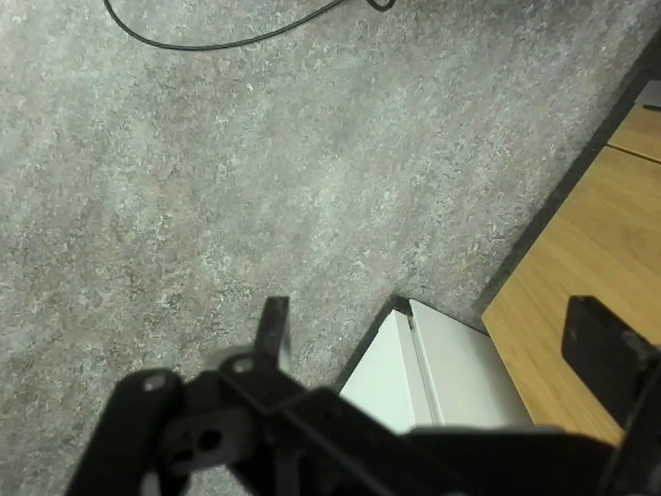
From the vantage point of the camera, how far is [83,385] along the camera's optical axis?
4.922 feet

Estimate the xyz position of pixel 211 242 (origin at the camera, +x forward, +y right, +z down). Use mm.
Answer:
(1321, -311, -15)

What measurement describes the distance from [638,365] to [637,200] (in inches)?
34.76

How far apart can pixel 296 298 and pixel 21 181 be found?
0.761 meters

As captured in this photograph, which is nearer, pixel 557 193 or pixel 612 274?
pixel 612 274

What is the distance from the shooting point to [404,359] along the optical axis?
100.6 centimetres

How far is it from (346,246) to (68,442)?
1090mm

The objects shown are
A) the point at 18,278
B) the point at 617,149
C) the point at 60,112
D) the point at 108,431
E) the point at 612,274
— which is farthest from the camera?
the point at 18,278

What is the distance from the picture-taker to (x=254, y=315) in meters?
1.389

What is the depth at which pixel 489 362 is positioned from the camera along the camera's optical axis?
1188 millimetres

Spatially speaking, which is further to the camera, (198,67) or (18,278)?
(18,278)

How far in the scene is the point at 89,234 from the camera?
1.329 m

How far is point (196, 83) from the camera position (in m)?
1.177

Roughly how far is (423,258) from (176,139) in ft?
2.227

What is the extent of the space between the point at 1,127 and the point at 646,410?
1.470 metres

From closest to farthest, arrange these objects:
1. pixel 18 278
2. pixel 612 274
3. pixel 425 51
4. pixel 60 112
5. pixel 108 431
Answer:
pixel 108 431 < pixel 612 274 < pixel 425 51 < pixel 60 112 < pixel 18 278

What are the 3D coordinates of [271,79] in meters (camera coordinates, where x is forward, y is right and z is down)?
(1.166, -0.137, -0.387)

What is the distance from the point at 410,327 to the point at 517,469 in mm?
1124

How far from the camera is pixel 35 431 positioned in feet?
5.152

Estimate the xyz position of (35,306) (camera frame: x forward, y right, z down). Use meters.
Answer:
(1.416, -0.827, 0.164)

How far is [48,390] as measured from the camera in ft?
4.963

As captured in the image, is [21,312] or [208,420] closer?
[208,420]

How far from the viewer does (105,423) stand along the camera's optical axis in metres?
0.096
